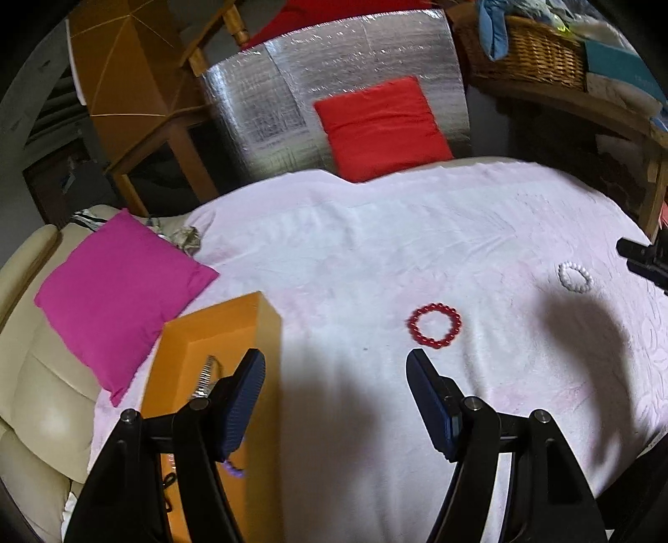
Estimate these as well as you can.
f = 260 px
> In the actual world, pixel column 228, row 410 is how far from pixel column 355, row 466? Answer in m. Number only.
0.192
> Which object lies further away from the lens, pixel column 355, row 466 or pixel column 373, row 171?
pixel column 373, row 171
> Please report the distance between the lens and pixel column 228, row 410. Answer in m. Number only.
0.072
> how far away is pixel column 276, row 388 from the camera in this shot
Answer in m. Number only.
0.279
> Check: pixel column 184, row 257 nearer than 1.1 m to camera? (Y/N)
Y
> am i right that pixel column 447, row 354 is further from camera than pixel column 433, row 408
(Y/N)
Y
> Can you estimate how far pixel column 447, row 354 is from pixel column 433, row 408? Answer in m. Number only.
0.196
